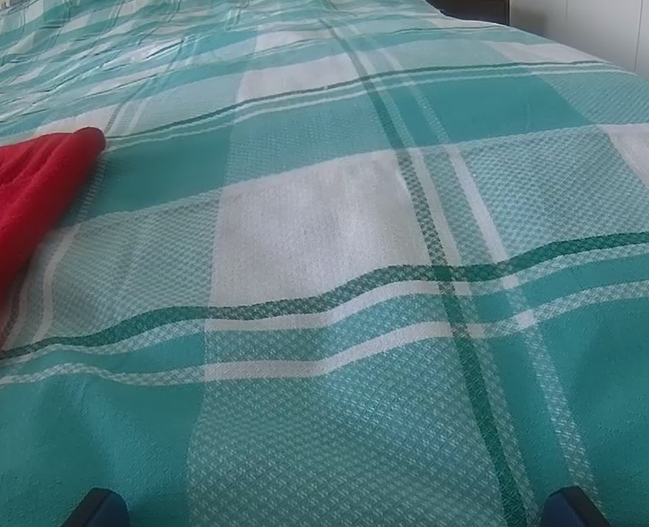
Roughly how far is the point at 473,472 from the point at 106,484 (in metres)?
0.084

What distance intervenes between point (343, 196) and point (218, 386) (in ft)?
0.290

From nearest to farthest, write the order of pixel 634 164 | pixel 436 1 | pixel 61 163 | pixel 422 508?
pixel 422 508 < pixel 634 164 < pixel 61 163 < pixel 436 1

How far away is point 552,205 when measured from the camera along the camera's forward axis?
0.521 feet

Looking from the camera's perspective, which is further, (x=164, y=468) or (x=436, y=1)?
(x=436, y=1)

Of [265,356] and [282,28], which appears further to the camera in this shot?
[282,28]

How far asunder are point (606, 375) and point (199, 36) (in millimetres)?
614

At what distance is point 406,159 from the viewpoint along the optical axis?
0.195 m

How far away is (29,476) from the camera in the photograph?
0.099 metres

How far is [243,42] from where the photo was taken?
0.471 m

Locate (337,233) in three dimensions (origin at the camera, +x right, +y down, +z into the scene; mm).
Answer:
(4, -10, 167)

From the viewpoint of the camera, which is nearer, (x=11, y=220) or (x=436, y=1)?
(x=11, y=220)

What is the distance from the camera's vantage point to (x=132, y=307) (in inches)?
6.14

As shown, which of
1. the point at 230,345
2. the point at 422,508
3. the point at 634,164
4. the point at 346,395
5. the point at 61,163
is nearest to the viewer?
the point at 422,508

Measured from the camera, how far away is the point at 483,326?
4.98 inches

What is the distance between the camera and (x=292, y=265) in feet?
0.524

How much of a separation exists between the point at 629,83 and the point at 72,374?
0.302 m

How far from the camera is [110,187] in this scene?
0.228 metres

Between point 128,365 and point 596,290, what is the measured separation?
0.138 metres

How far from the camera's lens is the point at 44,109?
0.406m

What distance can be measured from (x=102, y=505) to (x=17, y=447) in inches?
1.92

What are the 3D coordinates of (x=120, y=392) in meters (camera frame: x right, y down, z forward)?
(-0.056, 0.034, 0.124)

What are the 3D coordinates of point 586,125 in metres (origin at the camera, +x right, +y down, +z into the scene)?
(0.118, -0.068, 0.198)
